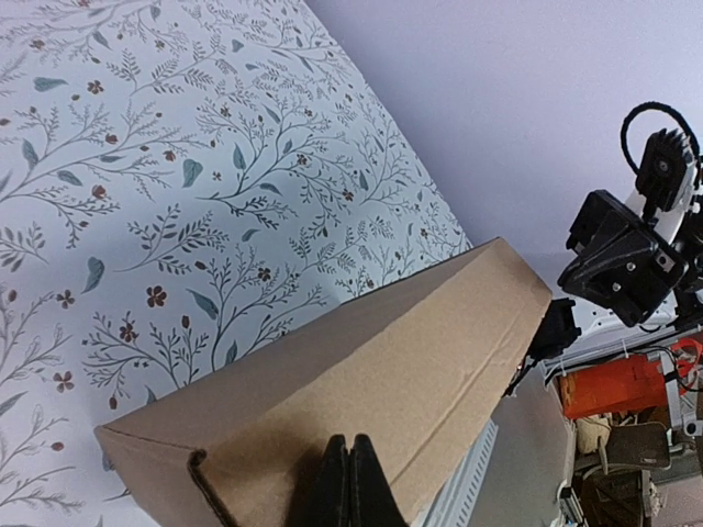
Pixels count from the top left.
Q: Estimate depth: the surface at column 105, row 94. (in mm) A rough figure will do.
A: 266 millimeters
Q: Does the gap between the lens and the surface at column 486, row 143 exceed 300 millimeters?
A: yes
Q: How far is the surface at column 556, row 54 from where the picture was taken? (in mm) A rough figure will do.
A: 518 millimeters
Q: At what distance from the camera does the surface at column 48, row 186 appear? (in mm) A rough figure will do.
A: 211 millimeters
Q: Could you tell me how far apart the surface at column 556, row 54 and the surface at column 486, row 143 really are? (in mm) A rough figure will do.
A: 219 millimeters
